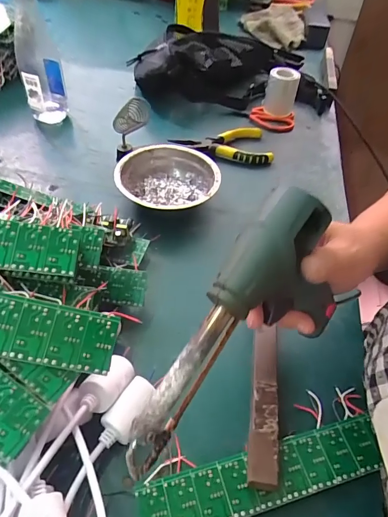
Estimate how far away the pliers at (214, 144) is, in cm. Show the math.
Edges: (168, 140), (273, 160)
Actual size across the view ≈ 16.3 cm
Apparent size = √((273 - 168)² + (160 - 140)²) = 107 px
Focal length ≈ 380 px
Distance = focal length · actual size / apparent size = 380 · 16.3 / 107 = 57.9 cm
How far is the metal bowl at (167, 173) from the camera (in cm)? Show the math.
Edges: (113, 177), (221, 177)
Actual size across the view ≈ 14.0 cm
Apparent size = 221 - 113 = 108 px
Distance = focal length · actual size / apparent size = 380 · 14.0 / 108 = 49.3 cm
